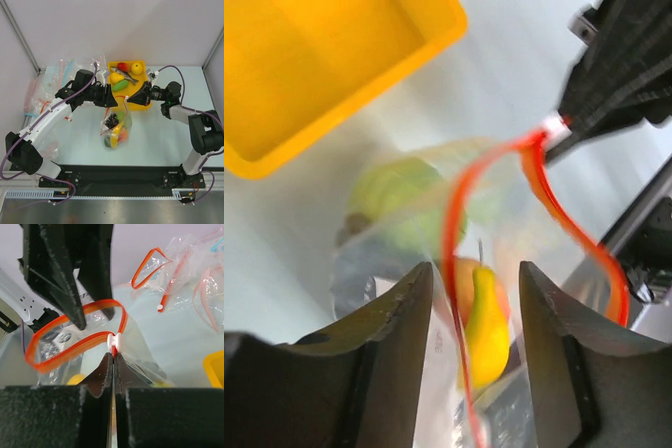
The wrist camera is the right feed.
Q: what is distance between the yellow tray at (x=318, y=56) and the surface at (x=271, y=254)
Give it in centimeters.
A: 18.3 centimeters
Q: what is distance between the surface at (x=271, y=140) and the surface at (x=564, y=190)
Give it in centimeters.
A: 34.3 centimeters
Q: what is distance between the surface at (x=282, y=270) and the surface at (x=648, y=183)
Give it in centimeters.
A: 53.5 centimeters
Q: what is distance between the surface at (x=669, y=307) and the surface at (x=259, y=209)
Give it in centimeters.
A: 61.9 centimeters
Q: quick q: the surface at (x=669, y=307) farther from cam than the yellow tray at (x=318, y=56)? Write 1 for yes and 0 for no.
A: 1
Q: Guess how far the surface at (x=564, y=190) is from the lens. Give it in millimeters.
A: 478 millimeters
